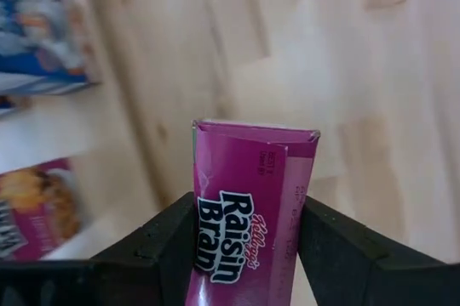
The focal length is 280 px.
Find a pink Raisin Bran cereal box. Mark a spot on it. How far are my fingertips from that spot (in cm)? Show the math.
Where the fingertips would meet: pixel (246, 203), depth ≈ 11.0 cm
Pink Raisin Bran cereal box: pixel (253, 162), depth ≈ 8.7 cm
Ahead = object depth - fingertip depth = 8.7 - 11.0 = -2.3 cm
Right of the fingertips ≈ 0.0 cm
Down from the fingertips ≈ -1.7 cm
Distance = √(ahead² + right² + down²) = √((-2.3)² + 0.0² + (-1.7)²) = 2.9 cm
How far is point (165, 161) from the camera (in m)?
0.298
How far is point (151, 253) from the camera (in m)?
0.061
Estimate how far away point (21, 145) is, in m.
0.270
